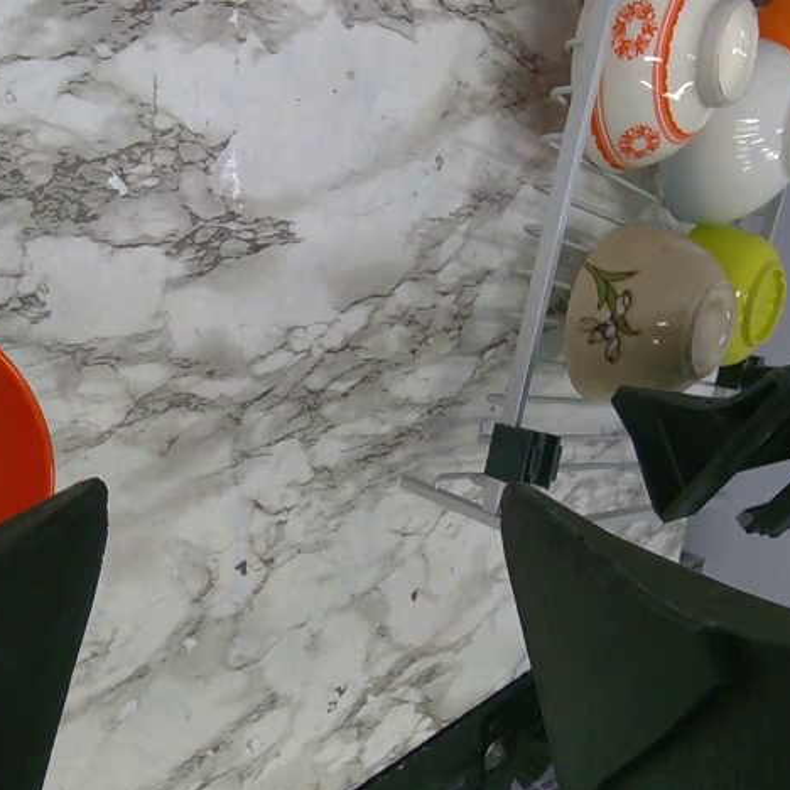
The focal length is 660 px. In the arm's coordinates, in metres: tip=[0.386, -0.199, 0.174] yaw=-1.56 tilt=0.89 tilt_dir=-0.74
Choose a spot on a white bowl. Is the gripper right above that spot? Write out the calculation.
White bowl: pixel (760, 142)
Going straight down, the gripper lands at: (63, 380)
Gap right in the picture: about 0.389 m
Gap up in the picture: about 0.111 m
Picture right, in the arm's axes = (cos(yaw), sin(yaw)) = (cos(-1.56), sin(-1.56)) = (0.011, -1.000)
Picture up, in the arm's axes = (-sin(yaw), cos(yaw)) = (1.000, 0.011)
Move = gap right * picture right + gap up * picture up = 0.389 * (0.011, -1.000) + 0.111 * (1.000, 0.011) = (0.115, -0.388) m
New position = tip + move = (0.386, -0.199) + (0.115, -0.388) = (0.501, -0.587) m
Length of the move = sqrt(0.115^2 + (-0.388)^2) = 0.405 m
Lined up (within 0.02 m)? 0.405 >= 0.02, so no
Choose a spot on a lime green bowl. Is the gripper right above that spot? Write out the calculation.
Lime green bowl: pixel (750, 260)
Going straight down, the gripper lands at: (63, 380)
Gap right in the picture: about 0.434 m
Gap up in the picture: about 0.039 m
Picture right, in the arm's axes = (cos(yaw), sin(yaw)) = (cos(-1.56), sin(-1.56)) = (0.011, -1.000)
Picture up, in the arm's axes = (-sin(yaw), cos(yaw)) = (1.000, 0.011)
Move = gap right * picture right + gap up * picture up = 0.434 * (0.011, -1.000) + 0.039 * (1.000, 0.011) = (0.044, -0.434) m
New position = tip + move = (0.386, -0.199) + (0.044, -0.434) = (0.430, -0.633) m
Length of the move = sqrt(0.044^2 + (-0.434)^2) = 0.436 m
Lined up (within 0.02 m)? 0.436 >= 0.02, so no
